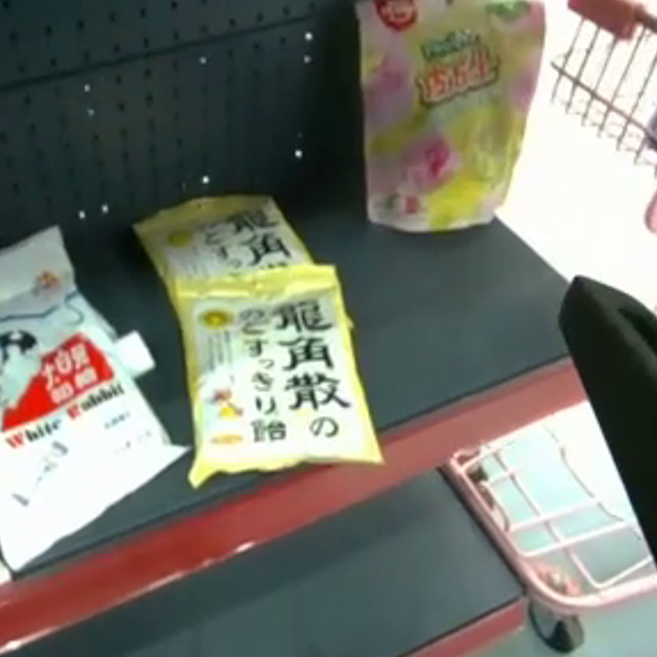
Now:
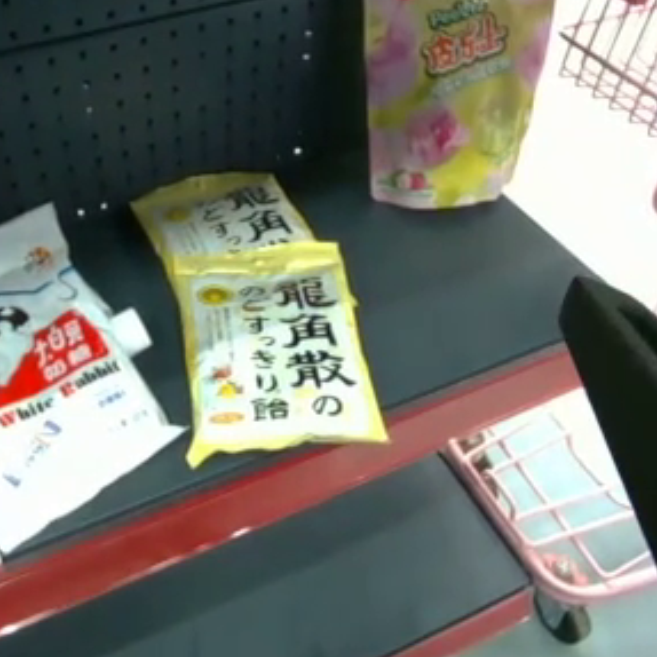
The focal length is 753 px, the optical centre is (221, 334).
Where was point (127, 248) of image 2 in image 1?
[130, 271]
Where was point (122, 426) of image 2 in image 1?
[126, 448]
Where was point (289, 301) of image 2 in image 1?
[288, 324]
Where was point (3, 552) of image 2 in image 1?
[12, 569]
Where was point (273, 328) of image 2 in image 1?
[272, 351]
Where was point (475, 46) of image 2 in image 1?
[467, 76]
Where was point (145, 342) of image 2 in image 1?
[148, 364]
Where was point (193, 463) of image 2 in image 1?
[195, 483]
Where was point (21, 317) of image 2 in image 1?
[29, 340]
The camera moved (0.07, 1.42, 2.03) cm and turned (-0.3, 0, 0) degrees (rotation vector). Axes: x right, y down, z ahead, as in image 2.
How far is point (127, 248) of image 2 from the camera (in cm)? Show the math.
In image 1: (130, 271)
Lens distortion: small
Without the rotation = (130, 271) rotated by (0.3, 0, 0) degrees = (130, 267)
Shift in y = 267 − 248 = 19 px
Pixels from centre = 267 − 334 = -67 px
Depth = (focal length × move down − pixels from centre × move ahead) / shift = (753 × 1.42 − (-67) × 2.03) / 19 = (1069.26 − (-136.01)) / 19 = 1205.27 / 19 = 63.4 cm
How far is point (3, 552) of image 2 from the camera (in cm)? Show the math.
In image 1: (12, 569)
Lens distortion: small
Without the rotation = (12, 569) rotated by (0.3, 0, 0) degrees = (12, 565)
Shift in y = 565 − 552 = 13 px
Pixels from centre = 565 − 334 = 231 px
Depth = (focal length × move down − pixels from centre × move ahead) / shift = (753 × 1.42 − 231 × 2.03) / 13 = (1069.26 − 468.93) / 13 = 600.33 / 13 = 46.2 cm
